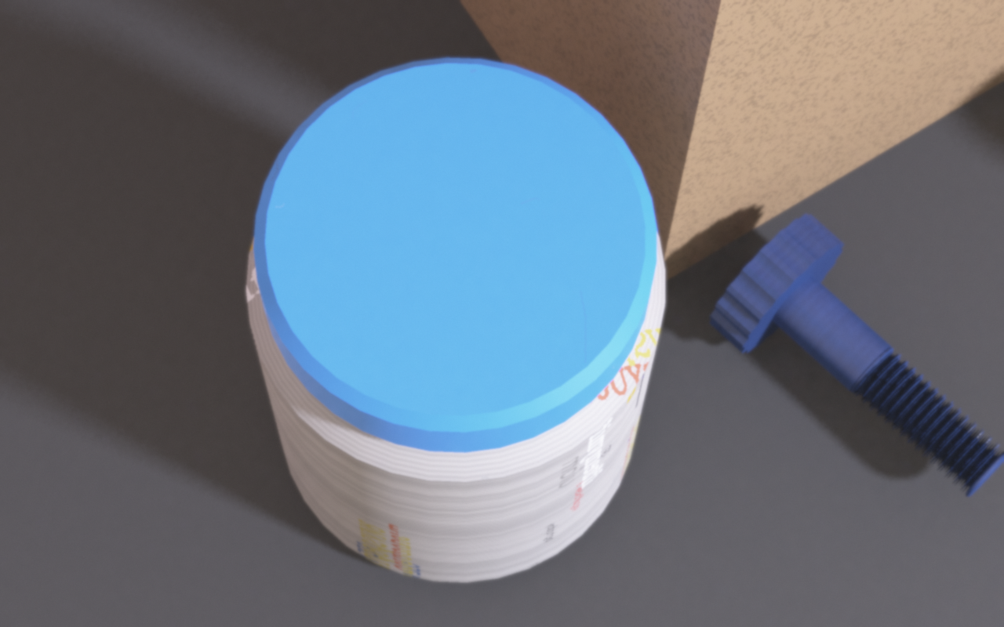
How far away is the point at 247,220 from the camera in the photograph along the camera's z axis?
0.459 m

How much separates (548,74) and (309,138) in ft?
0.314

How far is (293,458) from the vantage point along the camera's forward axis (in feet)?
1.335

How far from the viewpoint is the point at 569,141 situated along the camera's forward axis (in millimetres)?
362

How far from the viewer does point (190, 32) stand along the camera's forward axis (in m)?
0.474

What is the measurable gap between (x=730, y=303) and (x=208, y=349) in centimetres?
10.4

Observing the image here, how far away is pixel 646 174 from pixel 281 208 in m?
0.090

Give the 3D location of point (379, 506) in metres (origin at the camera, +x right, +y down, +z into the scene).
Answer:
(-0.021, 0.033, 0.388)

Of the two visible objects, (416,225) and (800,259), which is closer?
(416,225)

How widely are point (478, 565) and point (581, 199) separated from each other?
0.088 metres

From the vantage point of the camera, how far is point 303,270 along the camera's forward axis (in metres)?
0.354

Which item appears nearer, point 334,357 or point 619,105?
point 334,357

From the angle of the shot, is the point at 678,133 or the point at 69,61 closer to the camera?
the point at 678,133

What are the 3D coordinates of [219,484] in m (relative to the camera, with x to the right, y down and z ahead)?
(-0.055, 0.033, 0.440)

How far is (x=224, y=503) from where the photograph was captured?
439 mm

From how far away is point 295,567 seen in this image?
17.12 inches

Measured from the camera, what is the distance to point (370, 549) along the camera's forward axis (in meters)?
0.420
